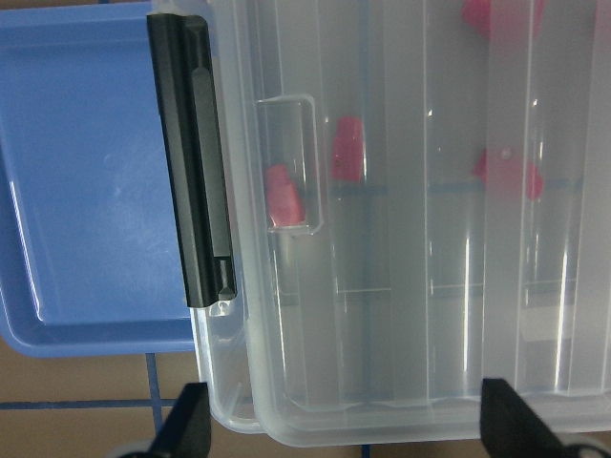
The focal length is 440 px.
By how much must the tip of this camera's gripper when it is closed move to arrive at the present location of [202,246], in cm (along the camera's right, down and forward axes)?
(-7.9, -4.7, 11.9)

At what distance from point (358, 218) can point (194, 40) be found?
0.246 meters

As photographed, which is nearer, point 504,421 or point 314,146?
point 504,421

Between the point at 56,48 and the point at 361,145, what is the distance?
29.8 cm

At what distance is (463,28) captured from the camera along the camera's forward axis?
40.2 centimetres

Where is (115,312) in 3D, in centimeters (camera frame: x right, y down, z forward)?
(-20.5, 8.7, 47.2)

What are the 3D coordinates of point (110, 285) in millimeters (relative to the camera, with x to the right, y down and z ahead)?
(-207, 58, 464)

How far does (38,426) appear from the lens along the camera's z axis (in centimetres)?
50.8

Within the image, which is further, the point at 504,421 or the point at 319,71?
the point at 319,71

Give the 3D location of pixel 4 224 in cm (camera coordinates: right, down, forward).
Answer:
(-30.0, -0.6, 43.6)

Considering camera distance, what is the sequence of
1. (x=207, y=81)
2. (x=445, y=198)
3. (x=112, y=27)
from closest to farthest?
(x=207, y=81) < (x=112, y=27) < (x=445, y=198)

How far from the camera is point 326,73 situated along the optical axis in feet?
1.357

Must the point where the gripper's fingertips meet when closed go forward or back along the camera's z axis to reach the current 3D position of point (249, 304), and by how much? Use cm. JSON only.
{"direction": "forward", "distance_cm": 14.4}

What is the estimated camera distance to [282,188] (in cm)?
41.0

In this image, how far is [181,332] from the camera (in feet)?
1.514

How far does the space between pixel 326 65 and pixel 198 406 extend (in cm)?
35.2

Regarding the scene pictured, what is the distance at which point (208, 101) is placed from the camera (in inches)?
10.27

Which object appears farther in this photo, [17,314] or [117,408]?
[117,408]

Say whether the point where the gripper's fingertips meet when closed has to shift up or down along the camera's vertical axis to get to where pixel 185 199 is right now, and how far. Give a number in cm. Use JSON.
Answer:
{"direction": "up", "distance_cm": 7.6}

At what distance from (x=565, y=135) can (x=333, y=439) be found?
35.1cm

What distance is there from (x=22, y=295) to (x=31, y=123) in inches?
6.93

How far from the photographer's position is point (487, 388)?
139 mm

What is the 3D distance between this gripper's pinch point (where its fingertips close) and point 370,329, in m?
0.324

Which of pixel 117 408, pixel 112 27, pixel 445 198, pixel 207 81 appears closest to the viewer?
pixel 207 81

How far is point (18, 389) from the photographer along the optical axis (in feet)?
1.629

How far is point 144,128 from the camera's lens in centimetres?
42.5

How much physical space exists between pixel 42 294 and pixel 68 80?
22.2cm
